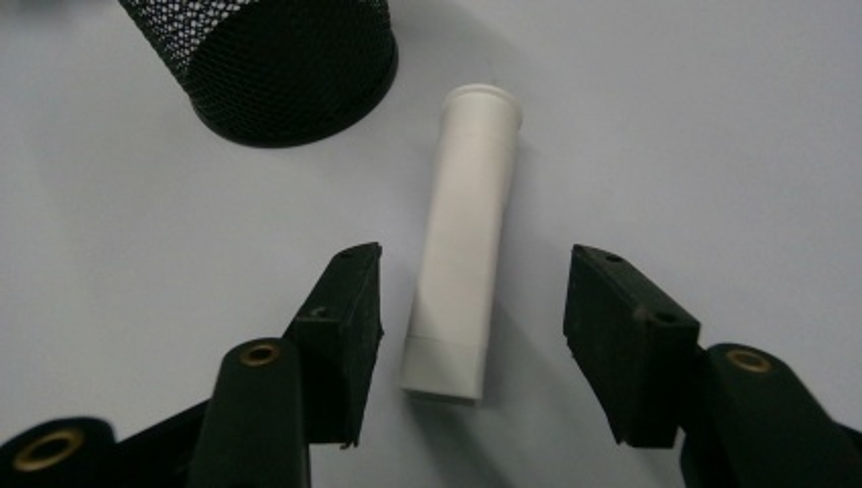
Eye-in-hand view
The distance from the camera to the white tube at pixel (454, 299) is 107 mm.
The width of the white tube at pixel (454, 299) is 18 mm.
